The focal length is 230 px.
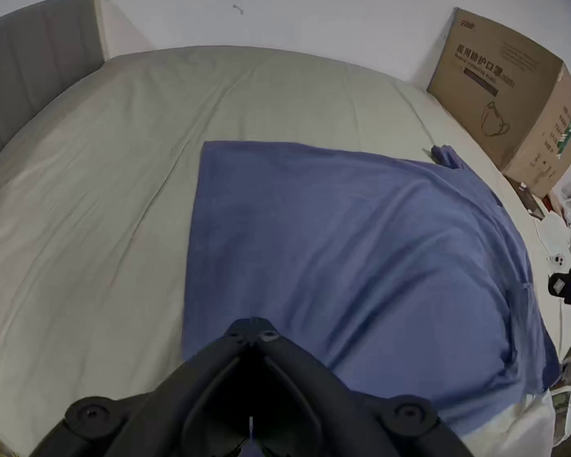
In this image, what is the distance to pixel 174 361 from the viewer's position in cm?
15.4

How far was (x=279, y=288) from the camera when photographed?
0.21 m

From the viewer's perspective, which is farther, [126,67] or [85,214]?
[126,67]

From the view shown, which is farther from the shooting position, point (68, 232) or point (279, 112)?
point (279, 112)

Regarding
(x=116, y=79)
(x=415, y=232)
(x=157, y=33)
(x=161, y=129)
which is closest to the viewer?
(x=415, y=232)

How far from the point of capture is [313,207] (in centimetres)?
26.9

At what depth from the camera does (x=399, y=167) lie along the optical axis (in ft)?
1.18

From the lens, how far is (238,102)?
40.2 centimetres

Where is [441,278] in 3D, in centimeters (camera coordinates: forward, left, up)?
(24.9, -20.0, -6.2)

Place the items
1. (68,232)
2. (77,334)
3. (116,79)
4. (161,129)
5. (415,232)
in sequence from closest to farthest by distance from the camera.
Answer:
(77,334)
(68,232)
(415,232)
(161,129)
(116,79)

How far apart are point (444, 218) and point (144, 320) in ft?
1.36

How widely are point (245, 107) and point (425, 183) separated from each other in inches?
13.85

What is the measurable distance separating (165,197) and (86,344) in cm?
18.2

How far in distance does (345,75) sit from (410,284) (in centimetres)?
71.1

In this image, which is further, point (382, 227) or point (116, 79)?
point (116, 79)

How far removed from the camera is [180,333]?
16.8cm

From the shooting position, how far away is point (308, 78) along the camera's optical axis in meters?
0.56

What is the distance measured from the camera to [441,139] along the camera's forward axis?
1.686 ft

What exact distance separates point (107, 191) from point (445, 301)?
1.445 feet

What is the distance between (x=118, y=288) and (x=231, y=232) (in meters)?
0.13

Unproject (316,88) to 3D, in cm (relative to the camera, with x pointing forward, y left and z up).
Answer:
(51.1, -8.8, 34.6)

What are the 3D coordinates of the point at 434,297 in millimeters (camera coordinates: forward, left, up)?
(232, -177, -80)

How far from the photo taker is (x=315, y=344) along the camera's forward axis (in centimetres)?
18.4
